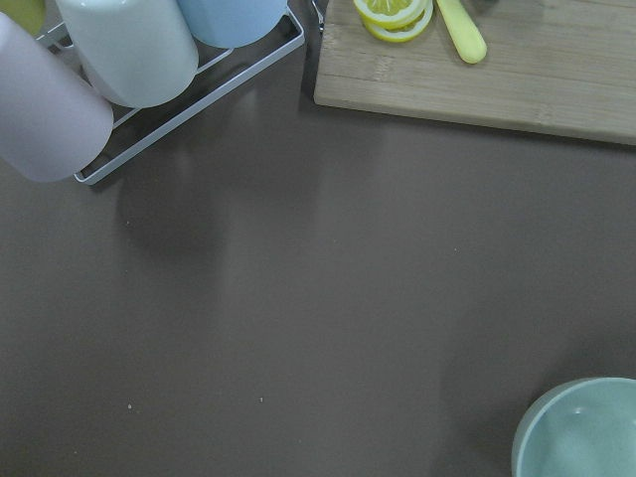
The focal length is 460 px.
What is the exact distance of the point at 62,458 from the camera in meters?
0.38

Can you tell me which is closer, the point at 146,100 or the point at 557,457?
the point at 146,100

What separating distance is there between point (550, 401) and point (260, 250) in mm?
241

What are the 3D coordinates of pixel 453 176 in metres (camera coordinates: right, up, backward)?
(0.112, 0.054, -0.384)

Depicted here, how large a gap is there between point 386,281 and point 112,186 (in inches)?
9.66

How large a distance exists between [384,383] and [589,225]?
211mm

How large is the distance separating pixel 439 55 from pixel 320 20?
10.4cm

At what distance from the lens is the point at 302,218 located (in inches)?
15.21

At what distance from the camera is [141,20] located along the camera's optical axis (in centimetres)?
25.5

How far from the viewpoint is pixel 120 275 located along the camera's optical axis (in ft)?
1.28

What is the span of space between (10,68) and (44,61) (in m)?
0.02

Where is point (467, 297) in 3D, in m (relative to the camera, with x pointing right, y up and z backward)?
(0.121, -0.046, -0.376)

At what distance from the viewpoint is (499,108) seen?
0.37 metres

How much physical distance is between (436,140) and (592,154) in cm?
12.8

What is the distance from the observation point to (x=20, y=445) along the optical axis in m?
0.38

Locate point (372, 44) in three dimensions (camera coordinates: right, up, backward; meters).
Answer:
(0.044, 0.162, -0.380)

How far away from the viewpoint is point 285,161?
1.282 ft

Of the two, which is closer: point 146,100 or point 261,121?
point 146,100

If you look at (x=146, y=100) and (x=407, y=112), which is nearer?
(x=146, y=100)

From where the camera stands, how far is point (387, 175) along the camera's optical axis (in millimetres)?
386

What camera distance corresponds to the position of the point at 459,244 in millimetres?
379
